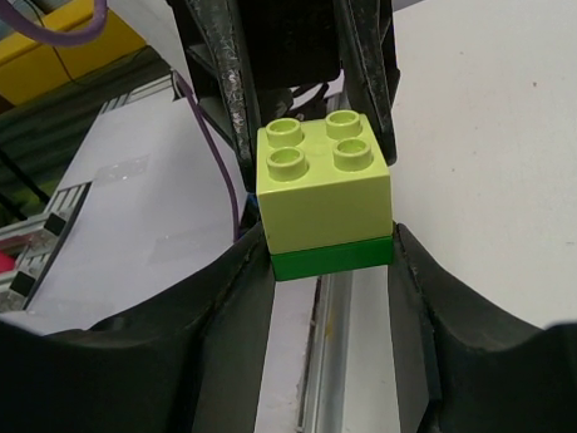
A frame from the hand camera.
### Quick one: the studded yellow-green brick seen at <322, 171> wider than 0.01 meters?
Options: No | Yes
Yes

### To drag the studded yellow-green brick seen at <322, 171> across to the green brick seen at <370, 252>, does it go up or down in the image?
Options: up | down
down

